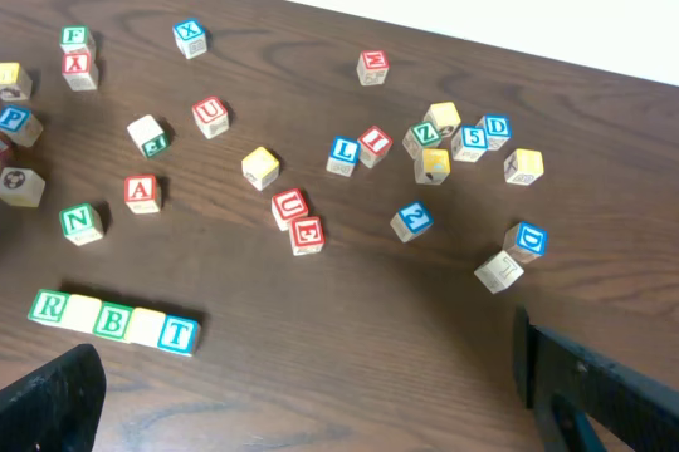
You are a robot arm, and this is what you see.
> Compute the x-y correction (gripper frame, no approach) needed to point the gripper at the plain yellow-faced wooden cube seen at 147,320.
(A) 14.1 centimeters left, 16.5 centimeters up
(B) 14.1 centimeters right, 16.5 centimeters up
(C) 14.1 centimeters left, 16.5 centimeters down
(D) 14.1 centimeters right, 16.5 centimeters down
C
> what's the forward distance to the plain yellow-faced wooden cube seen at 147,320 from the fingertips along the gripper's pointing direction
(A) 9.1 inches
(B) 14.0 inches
A
